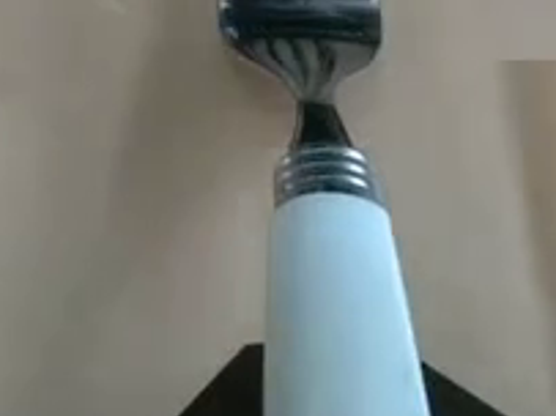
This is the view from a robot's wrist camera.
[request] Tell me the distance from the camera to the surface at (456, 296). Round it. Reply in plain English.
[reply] Roughly 12 cm from the viewpoint.
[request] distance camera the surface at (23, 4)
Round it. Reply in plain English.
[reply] 14 cm or so.
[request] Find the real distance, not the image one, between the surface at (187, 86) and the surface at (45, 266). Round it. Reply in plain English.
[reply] I'd say 3 cm.
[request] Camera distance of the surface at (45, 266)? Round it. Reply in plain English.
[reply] Roughly 12 cm.
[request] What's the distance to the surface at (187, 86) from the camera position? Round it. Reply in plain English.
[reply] I'd estimate 13 cm.
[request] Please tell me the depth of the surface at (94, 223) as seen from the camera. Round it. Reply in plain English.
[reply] That's 13 cm.
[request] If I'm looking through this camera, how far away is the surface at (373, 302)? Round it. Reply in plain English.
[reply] Somewhere near 8 cm.
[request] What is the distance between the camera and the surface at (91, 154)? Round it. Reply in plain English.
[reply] 13 cm.
